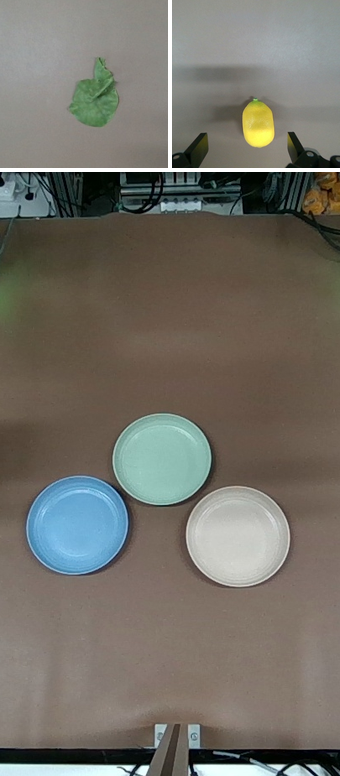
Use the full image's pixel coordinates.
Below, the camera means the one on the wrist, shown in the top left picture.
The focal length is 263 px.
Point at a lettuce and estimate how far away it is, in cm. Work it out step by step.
Position in the image: (94, 101)
Endpoints: (83, 123), (109, 70)
Span in pixels = sqrt((109 - 83)^2 + (123 - 70)^2) = 59 px
True span: about 12.5 cm
Depth = focal length * true span / span in pixels = 263 * 12.5 / 59 = 55.7 cm
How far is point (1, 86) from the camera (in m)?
0.561
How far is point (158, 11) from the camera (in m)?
0.530
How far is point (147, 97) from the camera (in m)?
0.543
